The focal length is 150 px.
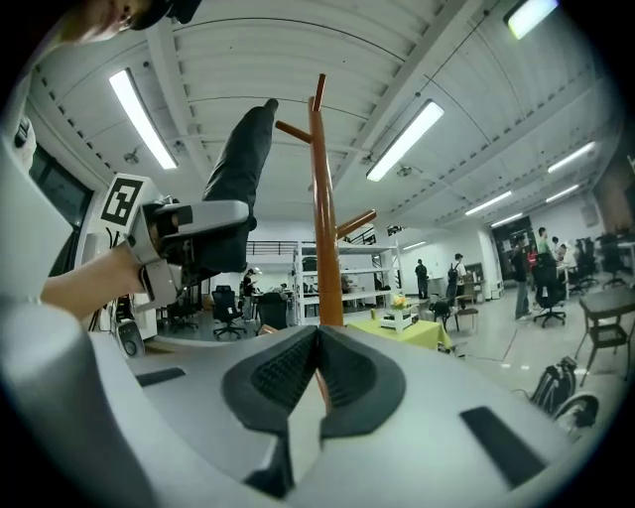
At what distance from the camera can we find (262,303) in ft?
7.27

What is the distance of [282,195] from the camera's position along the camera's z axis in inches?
99.15

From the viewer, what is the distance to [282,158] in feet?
5.59

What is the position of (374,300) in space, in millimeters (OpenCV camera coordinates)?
(1881, 1639, 4756)

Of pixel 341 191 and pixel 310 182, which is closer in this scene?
pixel 310 182

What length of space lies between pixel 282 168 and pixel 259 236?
3986mm

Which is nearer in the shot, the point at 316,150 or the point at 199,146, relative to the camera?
the point at 316,150

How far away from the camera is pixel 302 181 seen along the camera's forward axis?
7.170 feet

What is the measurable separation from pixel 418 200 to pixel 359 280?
3.41 m

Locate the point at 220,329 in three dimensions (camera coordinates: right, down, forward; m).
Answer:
(-1.810, 1.444, 2.286)

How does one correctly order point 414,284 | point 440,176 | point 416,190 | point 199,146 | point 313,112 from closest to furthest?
point 313,112
point 199,146
point 440,176
point 416,190
point 414,284

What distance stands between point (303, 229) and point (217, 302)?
13.093ft

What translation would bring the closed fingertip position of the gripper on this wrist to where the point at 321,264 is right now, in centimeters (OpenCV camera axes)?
(1.1, -3.6, 9.1)

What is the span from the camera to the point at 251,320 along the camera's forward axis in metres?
3.53

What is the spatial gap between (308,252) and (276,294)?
84.9 centimetres

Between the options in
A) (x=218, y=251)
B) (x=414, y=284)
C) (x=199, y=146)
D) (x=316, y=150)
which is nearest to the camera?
(x=218, y=251)

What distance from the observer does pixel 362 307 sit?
4.81m

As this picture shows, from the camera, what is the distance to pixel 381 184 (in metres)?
2.33

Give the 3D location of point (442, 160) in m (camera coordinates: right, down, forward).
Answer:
(1.871, -1.394, 1.677)

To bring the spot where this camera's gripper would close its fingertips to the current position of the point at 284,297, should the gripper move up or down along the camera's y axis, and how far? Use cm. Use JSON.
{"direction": "down", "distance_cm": 70.5}

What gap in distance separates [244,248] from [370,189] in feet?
8.97

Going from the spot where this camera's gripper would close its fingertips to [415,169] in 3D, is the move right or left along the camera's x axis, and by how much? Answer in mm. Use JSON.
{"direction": "right", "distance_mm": 1215}

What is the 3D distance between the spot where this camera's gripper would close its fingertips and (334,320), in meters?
0.09

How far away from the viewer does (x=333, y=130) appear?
137.3 centimetres

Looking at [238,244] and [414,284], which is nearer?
[238,244]

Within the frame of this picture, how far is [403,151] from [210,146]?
214.3 centimetres

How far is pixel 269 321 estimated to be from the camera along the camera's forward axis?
84.52 inches
